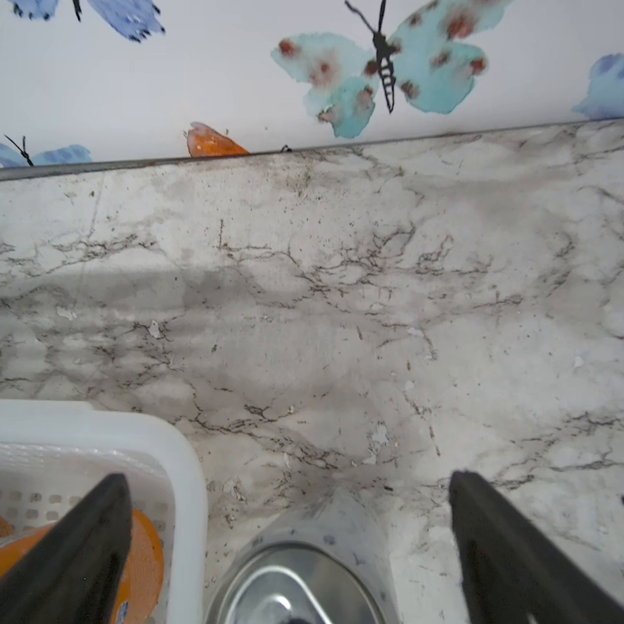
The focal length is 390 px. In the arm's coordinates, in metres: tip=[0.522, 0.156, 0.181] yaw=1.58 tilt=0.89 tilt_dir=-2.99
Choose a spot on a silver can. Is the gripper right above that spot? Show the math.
Silver can: pixel (306, 577)
Where the gripper would land: (330, 478)
Gap right in the picture: about 0.002 m
Gap up in the picture: about -0.019 m
Picture right, in the arm's axes = (cos(yaw), sin(yaw)) = (cos(1.58), sin(1.58)) = (-0.009, 1.000)
Picture up, in the arm's axes = (-sin(yaw), cos(yaw)) = (-1.000, -0.009)
Move = gap right * picture right + gap up * picture up = 0.002 * (-0.009, 1.000) + (-0.019) * (-1.000, -0.009) = (0.019, 0.002) m
Goal = tip + move = (0.522, 0.156) + (0.019, 0.002) = (0.541, 0.158) m
Distance to move = sqrt(0.019^2 + 0.002^2) = 0.019 m
Lined up (within 0.02 m)? 0.019 < 0.02, so yes
